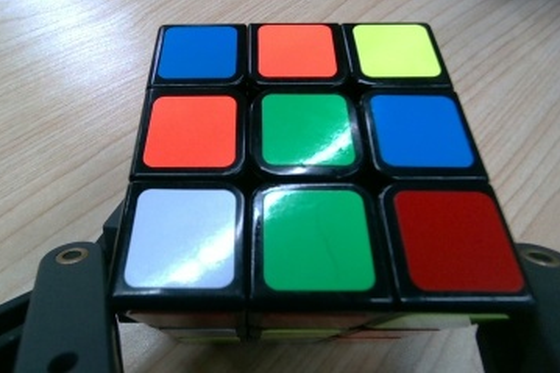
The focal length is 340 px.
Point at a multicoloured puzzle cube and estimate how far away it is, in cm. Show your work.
Position in the image: (304, 155)
Edge pixels: (131, 181), (487, 181)
Apparent size = 487 - 131 = 356 px
True size ≈ 5.9 cm
Distance from the camera = focal length · true size / apparent size = 340 · 5.9 / 356 = 5.6 cm
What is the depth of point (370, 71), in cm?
6.6
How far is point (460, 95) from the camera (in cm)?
13.4
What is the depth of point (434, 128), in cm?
6.0
